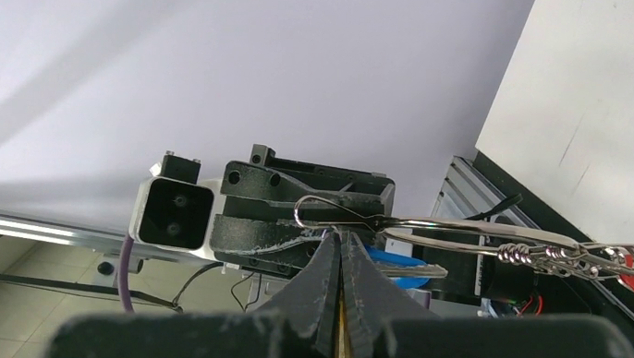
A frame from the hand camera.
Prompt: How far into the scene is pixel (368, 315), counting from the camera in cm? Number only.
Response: 7.2

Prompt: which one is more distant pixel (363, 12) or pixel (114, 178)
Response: pixel (114, 178)

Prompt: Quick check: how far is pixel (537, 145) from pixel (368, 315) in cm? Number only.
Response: 48.8

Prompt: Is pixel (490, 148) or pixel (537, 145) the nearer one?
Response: pixel (537, 145)

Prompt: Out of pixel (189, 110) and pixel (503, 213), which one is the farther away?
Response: pixel (189, 110)

